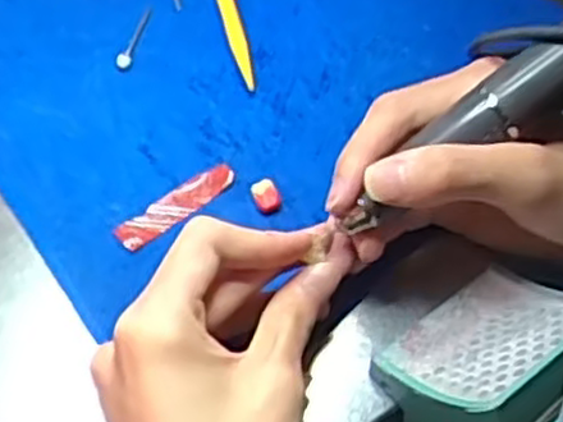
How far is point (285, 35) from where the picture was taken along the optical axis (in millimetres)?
485

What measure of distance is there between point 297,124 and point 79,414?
17.1 centimetres

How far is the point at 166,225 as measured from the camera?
0.422m

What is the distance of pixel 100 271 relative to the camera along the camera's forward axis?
1.357ft

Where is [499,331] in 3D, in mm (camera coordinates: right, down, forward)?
(88, 49, 366)

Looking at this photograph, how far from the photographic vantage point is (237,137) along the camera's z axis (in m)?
0.449

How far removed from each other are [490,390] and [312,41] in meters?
0.221

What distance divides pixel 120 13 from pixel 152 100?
0.184 ft

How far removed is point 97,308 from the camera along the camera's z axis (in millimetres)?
407

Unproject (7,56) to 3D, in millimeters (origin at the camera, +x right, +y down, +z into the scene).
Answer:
(-137, -76, 477)

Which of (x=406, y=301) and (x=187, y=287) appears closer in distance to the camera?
(x=187, y=287)

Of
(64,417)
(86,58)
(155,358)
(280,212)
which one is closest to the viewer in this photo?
(155,358)

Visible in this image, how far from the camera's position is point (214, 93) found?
1.524ft

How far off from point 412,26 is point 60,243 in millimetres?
212

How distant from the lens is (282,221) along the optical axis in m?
0.423

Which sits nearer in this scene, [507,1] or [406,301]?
[406,301]

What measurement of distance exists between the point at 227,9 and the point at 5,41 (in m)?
0.113

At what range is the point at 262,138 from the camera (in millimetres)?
447

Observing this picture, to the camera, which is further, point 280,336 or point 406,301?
point 406,301

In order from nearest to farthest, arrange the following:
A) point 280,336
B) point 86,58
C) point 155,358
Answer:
point 155,358
point 280,336
point 86,58

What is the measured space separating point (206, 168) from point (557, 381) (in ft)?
0.650

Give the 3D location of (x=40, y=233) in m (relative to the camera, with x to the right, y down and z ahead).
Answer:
(-0.108, 0.010, 0.423)

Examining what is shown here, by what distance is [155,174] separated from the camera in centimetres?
44.1
